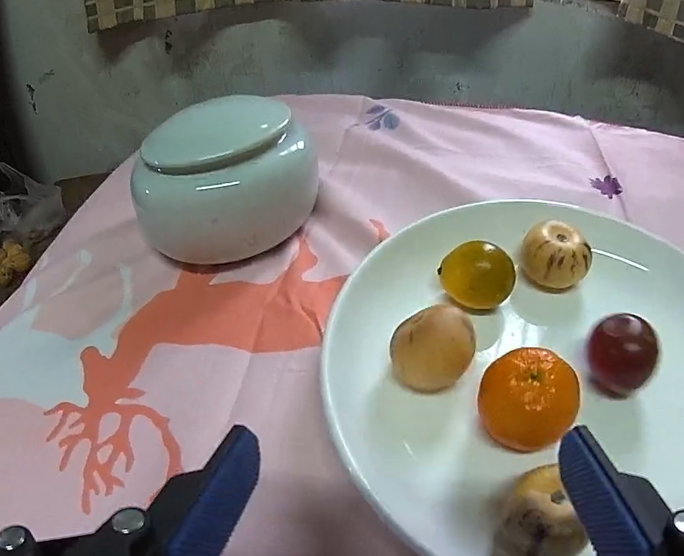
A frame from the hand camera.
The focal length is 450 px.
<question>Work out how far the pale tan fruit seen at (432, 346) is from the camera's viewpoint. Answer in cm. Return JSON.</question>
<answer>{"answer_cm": 19.8}</answer>
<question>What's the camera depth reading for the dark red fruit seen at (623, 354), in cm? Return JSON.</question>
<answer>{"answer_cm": 18.2}</answer>
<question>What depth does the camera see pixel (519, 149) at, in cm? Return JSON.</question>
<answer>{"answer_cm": 38.5}</answer>
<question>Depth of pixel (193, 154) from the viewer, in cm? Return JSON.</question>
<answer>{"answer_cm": 26.3}</answer>
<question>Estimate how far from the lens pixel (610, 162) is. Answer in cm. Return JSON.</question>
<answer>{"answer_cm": 36.5}</answer>
